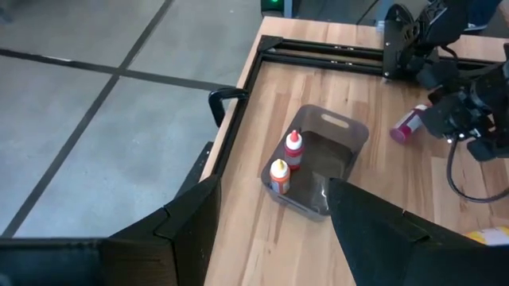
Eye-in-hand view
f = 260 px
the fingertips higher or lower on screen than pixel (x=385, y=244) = Higher.
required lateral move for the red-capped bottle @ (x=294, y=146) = Right.
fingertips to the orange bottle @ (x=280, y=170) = 34cm.
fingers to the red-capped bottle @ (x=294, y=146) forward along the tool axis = 34cm.
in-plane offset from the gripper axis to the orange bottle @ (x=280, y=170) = Right: 3cm, down: 14cm.
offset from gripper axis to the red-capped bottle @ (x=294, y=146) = Right: 6cm, down: 10cm.
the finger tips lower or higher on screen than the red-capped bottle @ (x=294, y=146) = Lower.
